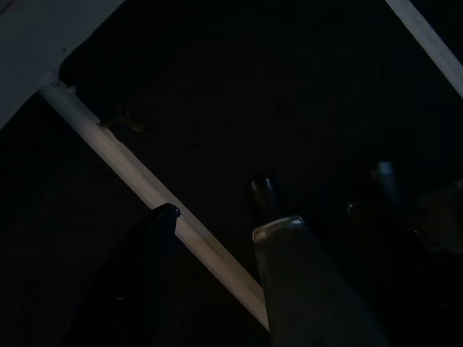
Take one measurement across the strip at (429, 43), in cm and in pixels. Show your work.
Actual size ≈ 3.9 cm
Opposite edges: (424, 48), (438, 37)
Size in pixels = √((438 - 424)² + (48 - 37)²) = 18 px
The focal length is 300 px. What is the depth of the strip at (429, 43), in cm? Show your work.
Distance = focal length · actual size / size in pixels = 300 · 3.9 / 18 = 65.0 cm
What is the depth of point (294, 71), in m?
0.664
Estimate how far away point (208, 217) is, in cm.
70.0
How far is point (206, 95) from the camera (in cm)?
67.3
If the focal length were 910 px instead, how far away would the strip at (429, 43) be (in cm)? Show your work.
Distance = focal length · actual size / size in pixels = 910 · 3.9 / 18 = 197.2 cm
